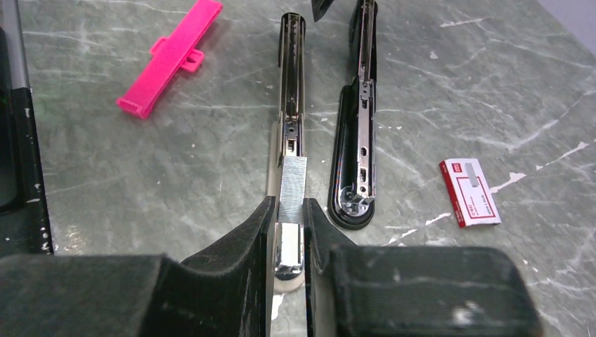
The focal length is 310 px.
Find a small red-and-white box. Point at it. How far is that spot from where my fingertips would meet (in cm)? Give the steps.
Where the fingertips would meet: pixel (291, 205), depth ≈ 14.9 cm
Small red-and-white box: pixel (474, 207), depth ≈ 28.5 cm
Forward = object depth − fingertip depth = 28.5 − 14.9 = 13.6 cm
Right of the fingertips ≈ 16.7 cm
Down from the fingertips ≈ 1.9 cm
Total distance = √(forward² + right² + down²) = √(13.6² + 16.7² + 1.9²) = 21.6 cm
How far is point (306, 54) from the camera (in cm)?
35.3
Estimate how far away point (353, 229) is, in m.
0.265
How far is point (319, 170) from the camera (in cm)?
28.8
